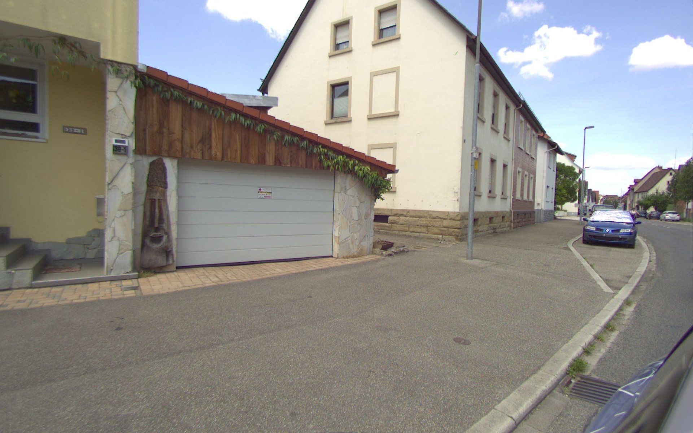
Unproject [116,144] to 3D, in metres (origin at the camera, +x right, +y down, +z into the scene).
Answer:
(-3.46, -1.00, 5.48)

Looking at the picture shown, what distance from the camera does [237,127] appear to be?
682 centimetres

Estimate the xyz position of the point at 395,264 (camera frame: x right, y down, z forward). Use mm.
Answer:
(1148, 1079, 7736)

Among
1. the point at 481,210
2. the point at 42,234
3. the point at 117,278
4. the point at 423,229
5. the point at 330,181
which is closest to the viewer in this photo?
the point at 117,278

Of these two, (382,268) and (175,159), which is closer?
(175,159)

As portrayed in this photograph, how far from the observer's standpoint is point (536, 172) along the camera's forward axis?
26.1m

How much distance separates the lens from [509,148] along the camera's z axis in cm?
1850

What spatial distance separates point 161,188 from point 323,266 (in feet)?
10.9

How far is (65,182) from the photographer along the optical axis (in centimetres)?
629

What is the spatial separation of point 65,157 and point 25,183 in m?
0.71

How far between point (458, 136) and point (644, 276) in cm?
664

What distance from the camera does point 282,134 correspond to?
24.1ft

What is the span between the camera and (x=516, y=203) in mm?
20765

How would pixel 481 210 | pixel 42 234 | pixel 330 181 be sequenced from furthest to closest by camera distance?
pixel 481 210 → pixel 330 181 → pixel 42 234

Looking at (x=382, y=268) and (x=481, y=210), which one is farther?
(x=481, y=210)

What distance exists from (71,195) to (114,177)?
1535 mm

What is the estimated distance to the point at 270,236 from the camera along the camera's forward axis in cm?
760

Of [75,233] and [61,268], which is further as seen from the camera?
[75,233]

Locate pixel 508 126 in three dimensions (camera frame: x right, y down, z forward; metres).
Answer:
(8.70, -4.29, 18.67)

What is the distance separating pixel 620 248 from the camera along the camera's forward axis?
13.3m

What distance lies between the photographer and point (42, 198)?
6128 mm

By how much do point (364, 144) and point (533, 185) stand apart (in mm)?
16918

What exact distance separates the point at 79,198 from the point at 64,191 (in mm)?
237
